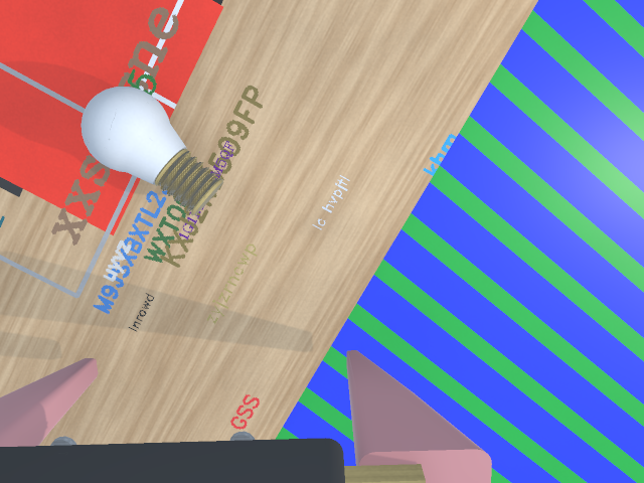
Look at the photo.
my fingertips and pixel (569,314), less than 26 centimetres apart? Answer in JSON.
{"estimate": true}
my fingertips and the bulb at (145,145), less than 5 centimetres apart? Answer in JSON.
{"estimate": false}
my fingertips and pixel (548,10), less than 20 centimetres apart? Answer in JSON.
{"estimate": true}
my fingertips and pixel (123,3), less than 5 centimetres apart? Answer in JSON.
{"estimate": false}
